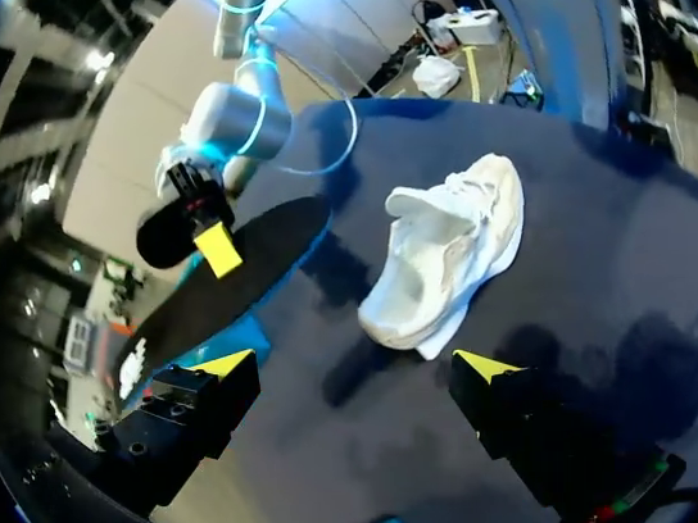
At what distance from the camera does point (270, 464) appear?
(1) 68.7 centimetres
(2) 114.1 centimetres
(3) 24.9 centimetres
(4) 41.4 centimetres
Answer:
(4) 41.4 centimetres
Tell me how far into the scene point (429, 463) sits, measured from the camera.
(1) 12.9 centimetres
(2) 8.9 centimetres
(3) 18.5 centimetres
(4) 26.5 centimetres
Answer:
(4) 26.5 centimetres
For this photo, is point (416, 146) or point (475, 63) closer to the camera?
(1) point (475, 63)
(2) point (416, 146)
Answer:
(2) point (416, 146)
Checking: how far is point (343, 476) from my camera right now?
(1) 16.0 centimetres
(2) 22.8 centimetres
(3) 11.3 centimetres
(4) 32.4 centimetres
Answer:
(4) 32.4 centimetres
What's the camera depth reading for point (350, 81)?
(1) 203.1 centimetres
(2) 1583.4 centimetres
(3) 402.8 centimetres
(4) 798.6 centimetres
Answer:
(1) 203.1 centimetres
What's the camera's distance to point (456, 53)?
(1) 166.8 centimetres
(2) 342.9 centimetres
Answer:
(1) 166.8 centimetres
